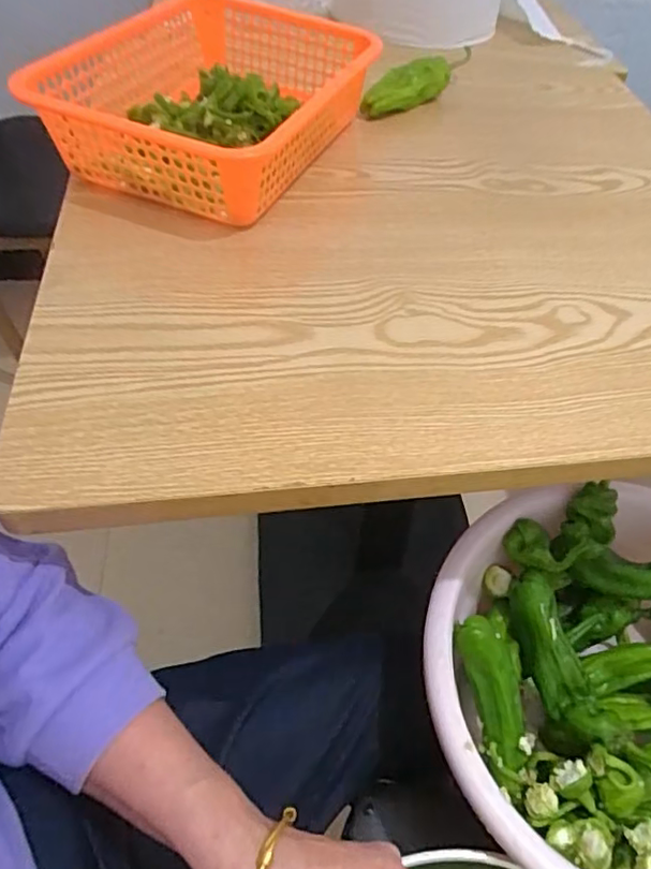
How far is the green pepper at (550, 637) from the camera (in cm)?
51.4
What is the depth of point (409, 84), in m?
0.631
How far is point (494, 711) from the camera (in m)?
0.461
